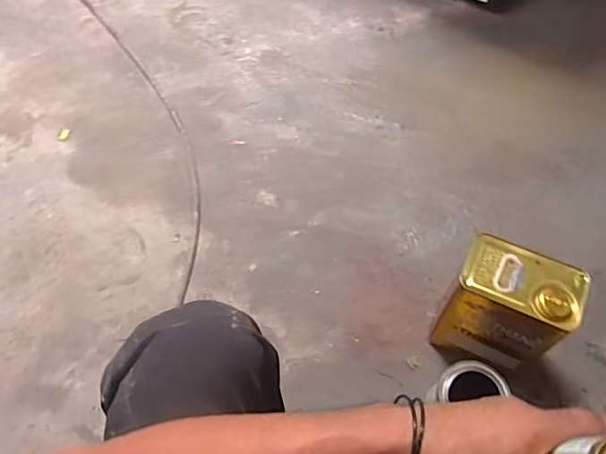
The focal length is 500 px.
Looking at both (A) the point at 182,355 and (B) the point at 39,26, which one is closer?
(A) the point at 182,355

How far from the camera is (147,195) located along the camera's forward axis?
108.4 cm

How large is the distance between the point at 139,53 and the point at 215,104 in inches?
10.28

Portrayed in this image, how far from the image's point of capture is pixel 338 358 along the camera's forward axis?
89.1cm

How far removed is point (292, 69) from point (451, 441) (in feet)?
3.524

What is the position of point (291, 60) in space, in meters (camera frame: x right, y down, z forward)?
(-0.030, -0.425, 1.273)

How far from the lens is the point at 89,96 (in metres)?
1.216

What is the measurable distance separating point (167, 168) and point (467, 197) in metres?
0.648

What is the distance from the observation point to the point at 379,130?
116.2cm

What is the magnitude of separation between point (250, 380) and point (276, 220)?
0.634 meters

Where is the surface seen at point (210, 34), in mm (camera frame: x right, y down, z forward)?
(-242, -507, 1315)

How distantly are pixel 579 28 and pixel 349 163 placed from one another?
0.653 meters

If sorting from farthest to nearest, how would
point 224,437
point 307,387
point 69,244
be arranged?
1. point 69,244
2. point 307,387
3. point 224,437

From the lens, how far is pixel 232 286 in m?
0.979

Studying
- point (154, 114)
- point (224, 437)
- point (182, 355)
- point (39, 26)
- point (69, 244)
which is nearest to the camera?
point (224, 437)

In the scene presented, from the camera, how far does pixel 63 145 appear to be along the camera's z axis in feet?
3.792

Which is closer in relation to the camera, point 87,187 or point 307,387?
point 307,387

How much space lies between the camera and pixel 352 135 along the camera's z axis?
1160 millimetres

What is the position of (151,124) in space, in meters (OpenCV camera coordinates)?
(-0.353, -0.239, 1.167)

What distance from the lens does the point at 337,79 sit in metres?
1.238

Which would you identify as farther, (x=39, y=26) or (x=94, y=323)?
(x=39, y=26)

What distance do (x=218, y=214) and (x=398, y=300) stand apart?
0.408 meters

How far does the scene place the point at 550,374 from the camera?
2.735 feet
